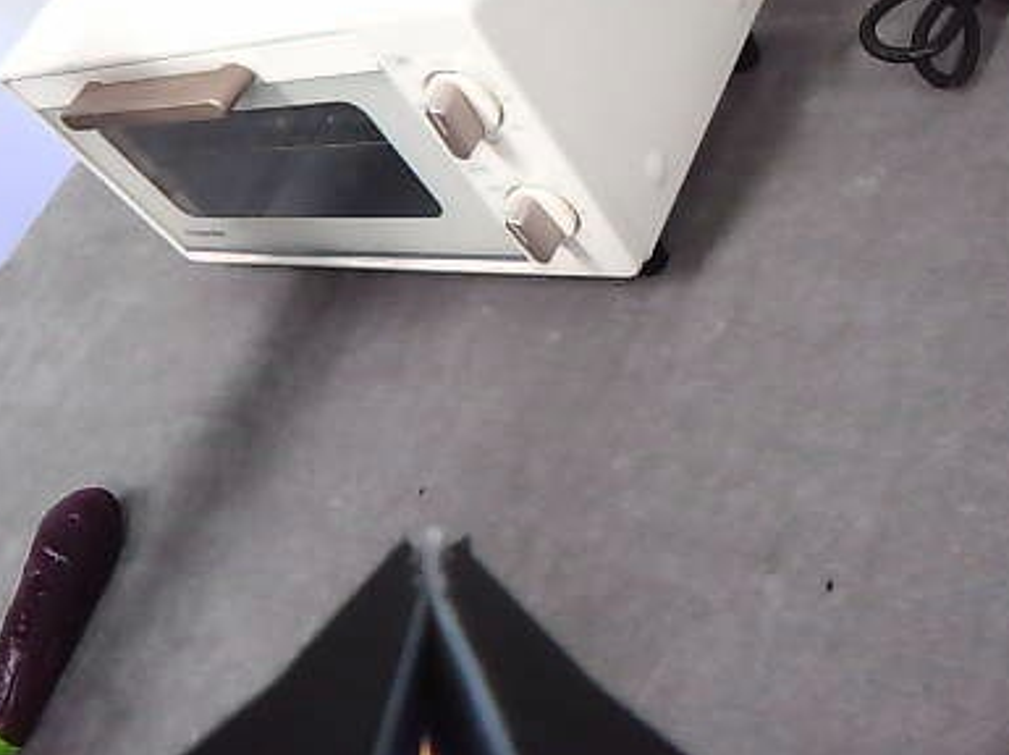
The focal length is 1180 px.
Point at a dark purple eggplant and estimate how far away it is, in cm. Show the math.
Position in the image: (45, 619)
Opposite edges: (4, 622), (72, 654)
Span in the image = sqrt((72 - 4)^2 + (654 - 622)^2) = 75 px
Actual span: about 4.1 cm
Depth = focal length * actual span / span in the image = 1180 * 4.1 / 75 = 64.5 cm
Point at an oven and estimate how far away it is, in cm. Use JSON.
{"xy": [420, 30], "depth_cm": 46.1}
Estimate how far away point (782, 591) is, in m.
0.472
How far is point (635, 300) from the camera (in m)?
0.603
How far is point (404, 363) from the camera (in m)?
0.666
